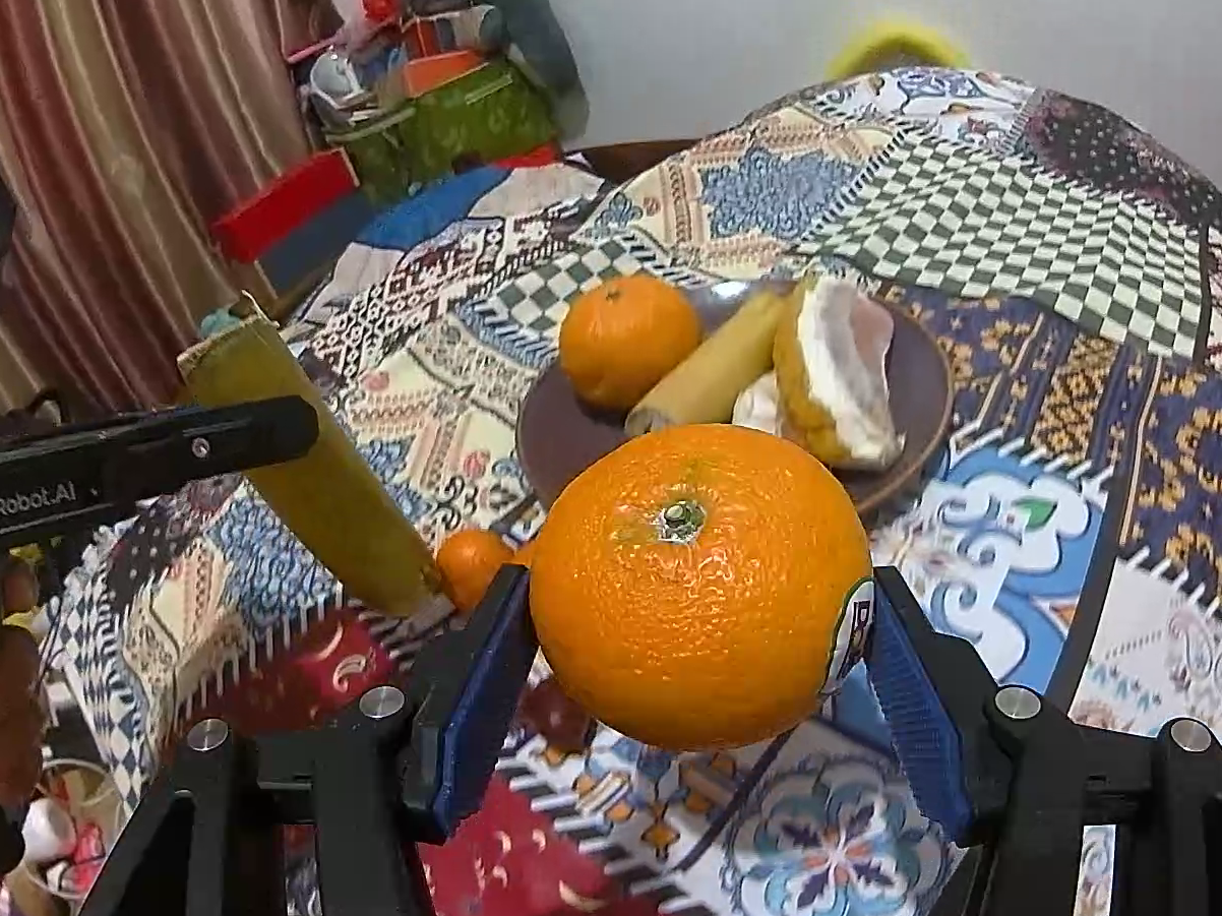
If both were identical tools, which would look smaller to this wrist camera, the smaller orange near x=471, y=557 or the large round orange near x=703, y=566?
Options: the large round orange | the smaller orange
=> the smaller orange
Does nudging the large round orange near x=703, y=566 on its right side, as the camera sees it, move it farther or closer, relative to the smaller orange near x=471, y=557?
Options: farther | closer
=> closer
Packing a shelf left to right in the order shown in the photo, does the large round orange near x=703, y=566 go in before or after the smaller orange near x=471, y=557?
Options: before | after
=> after
